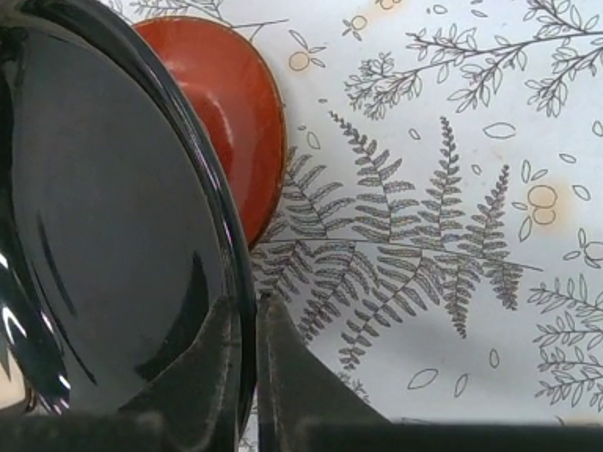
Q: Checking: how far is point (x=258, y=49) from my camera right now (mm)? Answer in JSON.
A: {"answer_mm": 257}
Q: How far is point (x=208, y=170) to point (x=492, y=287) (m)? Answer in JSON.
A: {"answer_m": 0.127}
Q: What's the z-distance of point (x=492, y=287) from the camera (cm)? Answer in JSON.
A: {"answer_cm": 21.8}
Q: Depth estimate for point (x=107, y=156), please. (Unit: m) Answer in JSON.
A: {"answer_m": 0.176}
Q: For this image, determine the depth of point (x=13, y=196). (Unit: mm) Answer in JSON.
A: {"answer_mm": 213}
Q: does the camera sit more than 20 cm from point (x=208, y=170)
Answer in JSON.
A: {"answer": false}
